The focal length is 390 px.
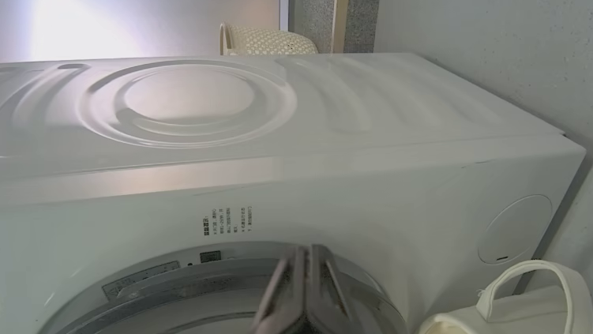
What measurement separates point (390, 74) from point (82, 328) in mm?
510

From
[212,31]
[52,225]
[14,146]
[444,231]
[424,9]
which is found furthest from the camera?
[212,31]

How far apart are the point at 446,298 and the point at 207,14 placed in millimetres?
922

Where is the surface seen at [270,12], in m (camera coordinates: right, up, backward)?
(-0.070, 0.421, -1.097)

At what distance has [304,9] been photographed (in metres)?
0.983

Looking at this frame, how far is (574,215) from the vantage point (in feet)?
1.476

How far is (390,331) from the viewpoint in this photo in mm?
409

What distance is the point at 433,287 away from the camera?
1.483 feet

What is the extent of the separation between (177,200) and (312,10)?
0.757m

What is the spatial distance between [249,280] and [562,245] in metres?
0.398

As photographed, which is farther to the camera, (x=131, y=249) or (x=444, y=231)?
(x=444, y=231)

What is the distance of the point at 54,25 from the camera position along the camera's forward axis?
0.991 metres

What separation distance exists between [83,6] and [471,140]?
98.5 centimetres

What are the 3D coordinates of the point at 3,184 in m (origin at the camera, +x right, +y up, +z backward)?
(-0.228, -0.013, -0.304)

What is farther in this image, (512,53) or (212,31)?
(212,31)

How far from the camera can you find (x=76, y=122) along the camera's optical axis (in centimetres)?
39.9

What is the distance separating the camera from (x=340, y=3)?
833 mm

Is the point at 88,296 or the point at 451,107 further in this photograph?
the point at 451,107

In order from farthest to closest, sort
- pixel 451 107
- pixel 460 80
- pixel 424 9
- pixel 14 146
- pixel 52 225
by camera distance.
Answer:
pixel 424 9 > pixel 460 80 > pixel 451 107 > pixel 14 146 > pixel 52 225

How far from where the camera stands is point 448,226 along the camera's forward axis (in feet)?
1.332

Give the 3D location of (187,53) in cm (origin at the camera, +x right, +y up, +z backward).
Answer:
(-29.7, 31.0, -109.7)

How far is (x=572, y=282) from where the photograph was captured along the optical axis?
294mm
